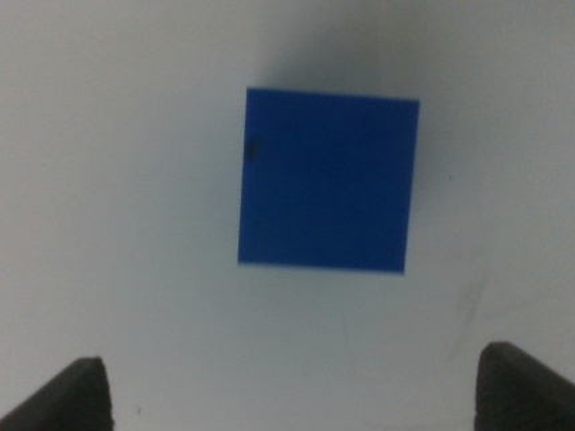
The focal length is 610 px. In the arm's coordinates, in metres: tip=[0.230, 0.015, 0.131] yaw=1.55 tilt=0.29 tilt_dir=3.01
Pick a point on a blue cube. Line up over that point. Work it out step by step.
Blue cube: pixel (326, 178)
Going straight down, the gripper lands at: (284, 294)
Error right in the picture ≈ 0.012 m
Error up in the picture ≈ 0.042 m
Picture right, in the arm's axes = (cos(yaw), sin(yaw)) = (cos(1.55), sin(1.55)) = (0.021, 1.000)
Picture up, in the arm's axes = (-sin(yaw), cos(yaw)) = (-1.000, 0.021)
Move = error right · picture right + error up · picture up = 0.012 · (0.021, 1.000) + 0.042 · (-1.000, 0.021) = (-0.042, 0.013) m
Goal = tip + move = (0.230, 0.015) + (-0.042, 0.013) = (0.188, 0.028) m
Distance to move = √((-0.042)² + 0.013²) = 0.044 m
Lined up to begin with (within 0.02 m)? 0.044 ≥ 0.02, so no
